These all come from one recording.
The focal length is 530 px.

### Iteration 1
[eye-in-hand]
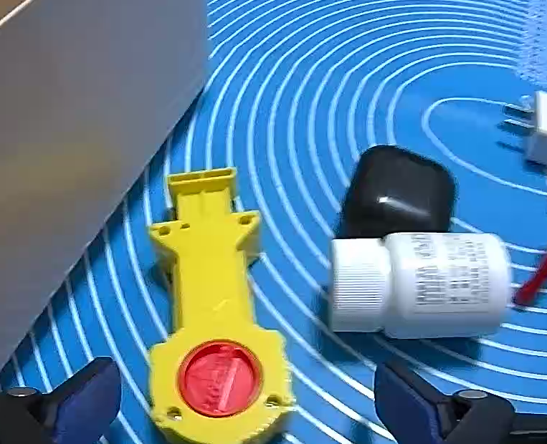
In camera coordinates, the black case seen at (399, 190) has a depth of 0.210 m.
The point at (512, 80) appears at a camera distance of 0.292 m.
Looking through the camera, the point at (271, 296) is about 0.208 m away.

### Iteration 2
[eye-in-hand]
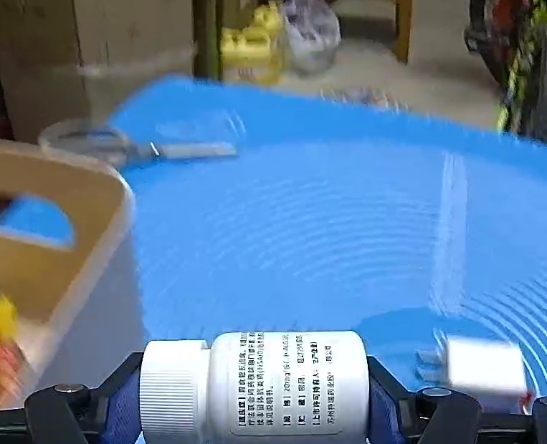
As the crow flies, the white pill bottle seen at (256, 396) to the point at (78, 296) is 0.102 m.
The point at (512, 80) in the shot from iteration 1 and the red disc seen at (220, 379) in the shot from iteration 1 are 0.246 m apart.
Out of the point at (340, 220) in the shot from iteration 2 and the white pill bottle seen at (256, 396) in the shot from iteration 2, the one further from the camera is the point at (340, 220) in the shot from iteration 2.

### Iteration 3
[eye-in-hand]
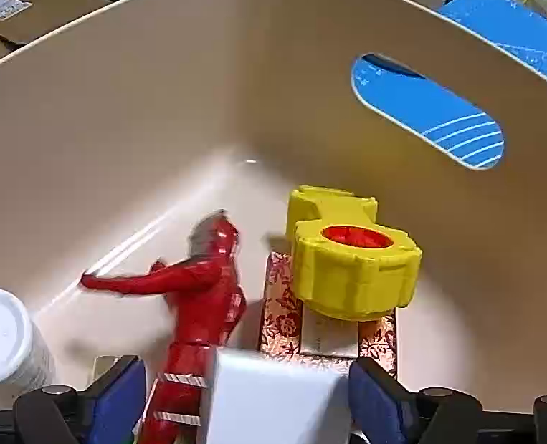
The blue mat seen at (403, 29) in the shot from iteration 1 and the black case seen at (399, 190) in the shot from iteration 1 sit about 0.160 m from each other.
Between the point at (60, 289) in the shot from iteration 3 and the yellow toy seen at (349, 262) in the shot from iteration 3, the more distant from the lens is the point at (60, 289) in the shot from iteration 3.
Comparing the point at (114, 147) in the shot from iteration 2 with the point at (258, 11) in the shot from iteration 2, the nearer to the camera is the point at (114, 147) in the shot from iteration 2.
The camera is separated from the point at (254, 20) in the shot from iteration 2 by 1.609 m.
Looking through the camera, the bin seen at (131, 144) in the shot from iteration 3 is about 0.241 m away.
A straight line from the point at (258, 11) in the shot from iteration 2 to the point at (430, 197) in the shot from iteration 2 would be 1.381 m long.
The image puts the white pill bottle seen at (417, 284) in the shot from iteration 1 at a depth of 0.171 m.
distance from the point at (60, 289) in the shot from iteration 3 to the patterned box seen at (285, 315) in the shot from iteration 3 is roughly 0.111 m
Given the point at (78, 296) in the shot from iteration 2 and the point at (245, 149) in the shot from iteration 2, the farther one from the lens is the point at (245, 149) in the shot from iteration 2.
